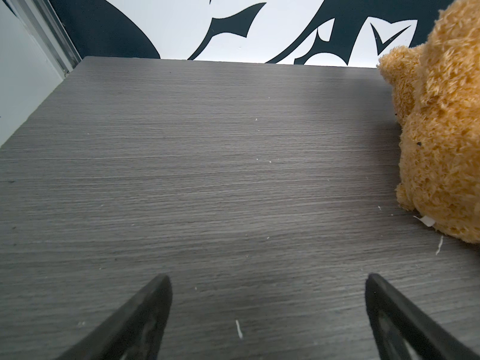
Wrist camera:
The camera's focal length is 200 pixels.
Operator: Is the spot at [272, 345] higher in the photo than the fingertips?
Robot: no
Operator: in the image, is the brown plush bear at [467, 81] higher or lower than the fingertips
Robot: higher
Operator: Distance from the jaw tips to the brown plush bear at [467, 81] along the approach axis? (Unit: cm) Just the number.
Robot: 9.9
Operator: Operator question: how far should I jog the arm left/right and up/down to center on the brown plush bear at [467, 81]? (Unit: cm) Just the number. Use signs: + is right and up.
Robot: (+15.3, +7.7)
